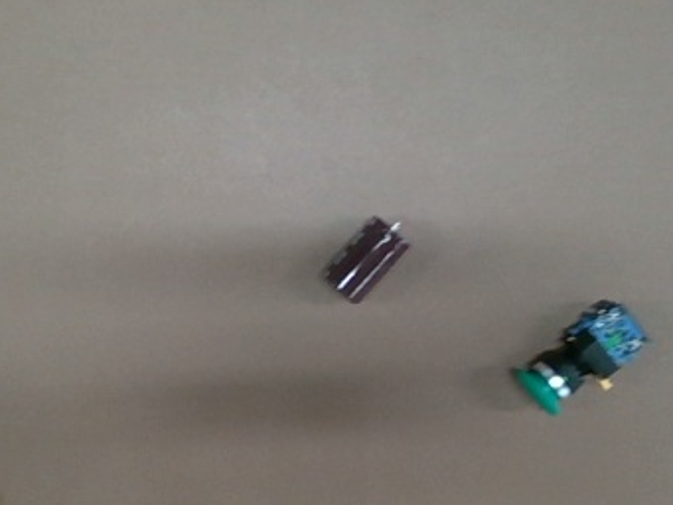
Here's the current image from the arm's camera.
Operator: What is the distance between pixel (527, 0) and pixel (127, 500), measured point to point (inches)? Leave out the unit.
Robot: 16.6
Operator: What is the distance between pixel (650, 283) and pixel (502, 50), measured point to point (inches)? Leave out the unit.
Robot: 7.0
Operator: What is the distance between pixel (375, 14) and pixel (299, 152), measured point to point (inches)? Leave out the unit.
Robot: 3.8
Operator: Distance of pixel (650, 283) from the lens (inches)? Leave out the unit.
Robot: 20.0
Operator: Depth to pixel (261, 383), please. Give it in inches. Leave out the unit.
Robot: 20.1
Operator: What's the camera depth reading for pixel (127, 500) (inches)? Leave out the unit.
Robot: 20.3
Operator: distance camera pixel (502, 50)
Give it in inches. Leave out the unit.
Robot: 19.4
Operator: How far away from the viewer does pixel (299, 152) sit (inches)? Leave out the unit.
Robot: 19.5
